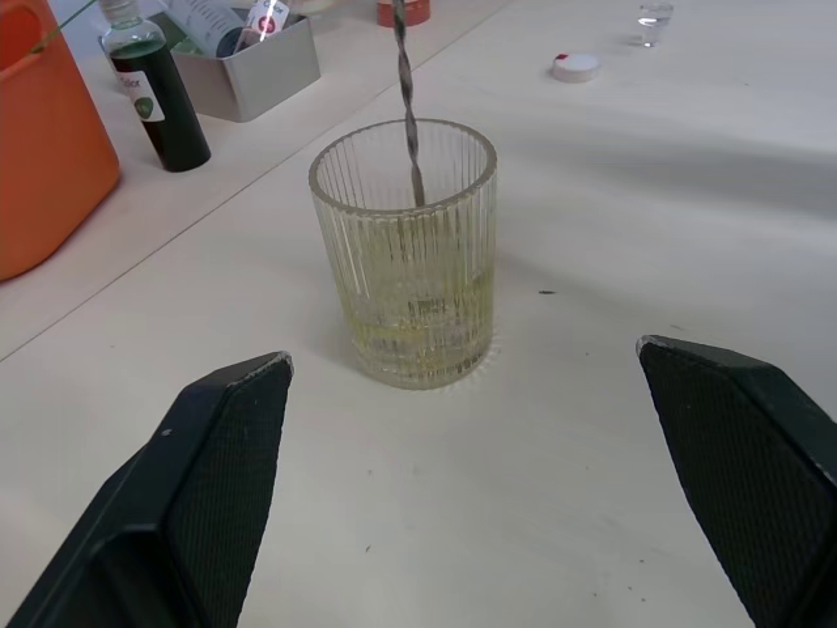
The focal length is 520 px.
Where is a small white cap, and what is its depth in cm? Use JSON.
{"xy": [574, 67], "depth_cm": 43.1}
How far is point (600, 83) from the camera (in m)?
0.43
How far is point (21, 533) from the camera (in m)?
0.20
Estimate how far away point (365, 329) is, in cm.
21.0
